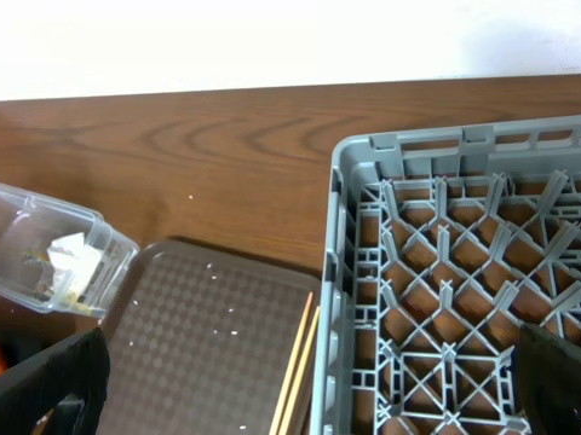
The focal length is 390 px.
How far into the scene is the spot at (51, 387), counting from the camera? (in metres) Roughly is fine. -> 0.07 m
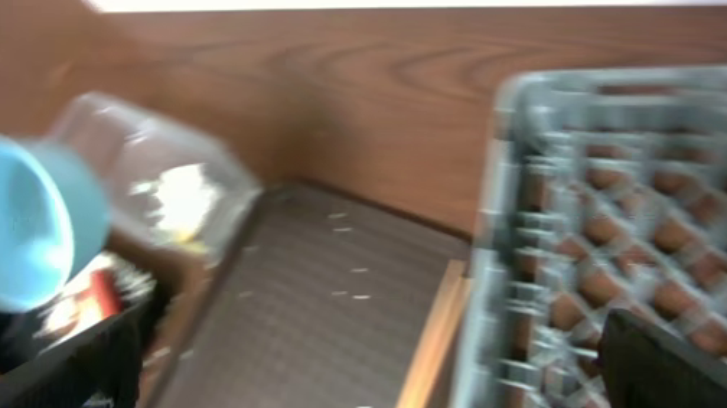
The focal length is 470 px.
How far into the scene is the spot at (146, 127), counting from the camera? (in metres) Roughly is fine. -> 0.68 m
